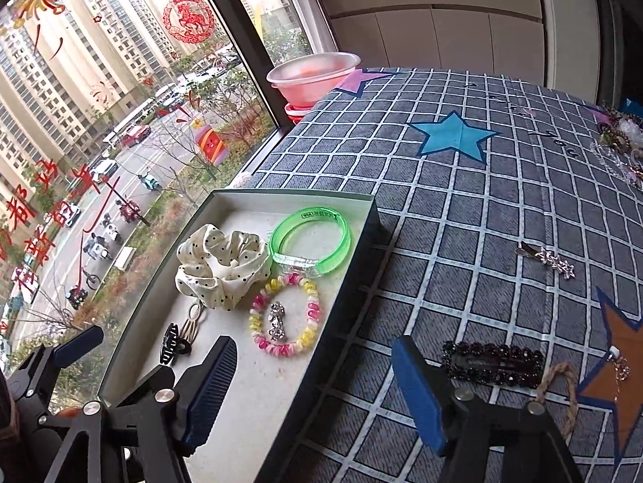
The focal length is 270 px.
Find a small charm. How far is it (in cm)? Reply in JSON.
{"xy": [277, 333], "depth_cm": 22.0}
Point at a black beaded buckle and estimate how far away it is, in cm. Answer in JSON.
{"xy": [481, 363], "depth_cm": 15.7}
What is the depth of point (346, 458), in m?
0.157
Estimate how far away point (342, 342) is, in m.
0.206
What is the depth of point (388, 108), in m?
0.374
